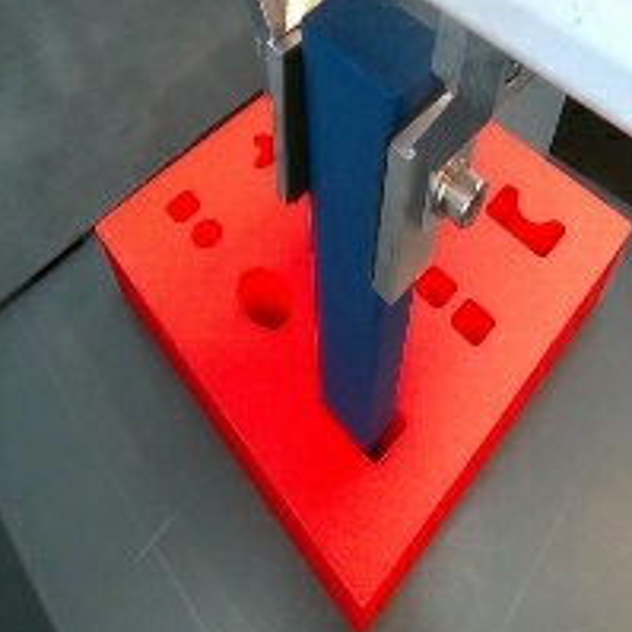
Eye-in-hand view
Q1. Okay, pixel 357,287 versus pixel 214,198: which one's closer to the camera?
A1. pixel 357,287

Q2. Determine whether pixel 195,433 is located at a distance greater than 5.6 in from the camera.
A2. yes

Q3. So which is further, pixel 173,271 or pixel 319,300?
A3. pixel 173,271

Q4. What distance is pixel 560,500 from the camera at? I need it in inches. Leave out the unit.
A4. 11

